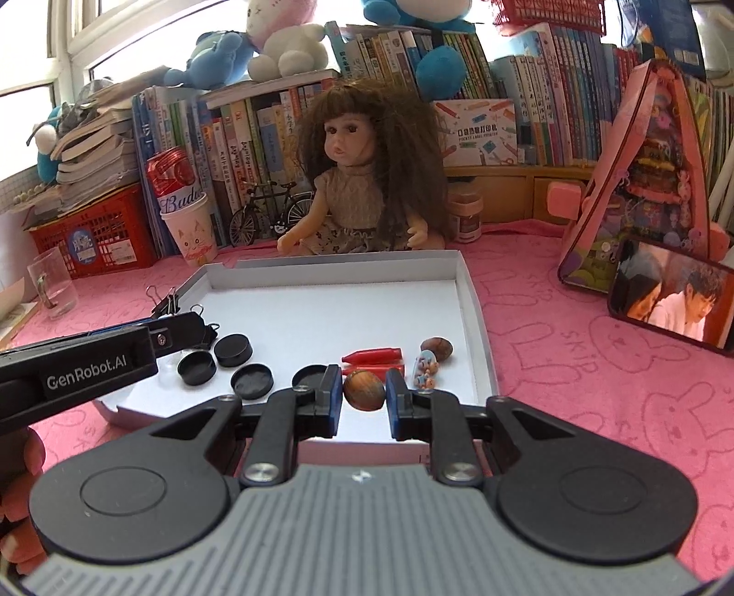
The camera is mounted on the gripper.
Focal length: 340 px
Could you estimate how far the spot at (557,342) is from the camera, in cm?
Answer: ~25.6 cm
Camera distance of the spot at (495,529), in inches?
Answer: ~1.6 in
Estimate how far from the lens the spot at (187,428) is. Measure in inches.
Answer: ~2.9 in
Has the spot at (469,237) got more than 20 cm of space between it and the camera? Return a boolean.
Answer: true
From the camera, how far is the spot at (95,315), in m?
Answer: ~0.390 m
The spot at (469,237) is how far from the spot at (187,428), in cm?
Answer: ~42.1 cm
